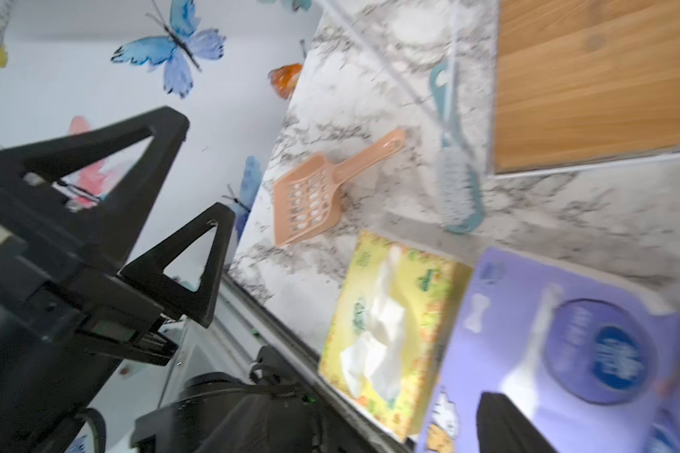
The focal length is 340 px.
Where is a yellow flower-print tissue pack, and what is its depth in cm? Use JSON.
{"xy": [404, 285], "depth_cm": 25.7}
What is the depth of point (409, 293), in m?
0.25
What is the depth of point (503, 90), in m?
0.28
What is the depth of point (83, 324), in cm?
12.4
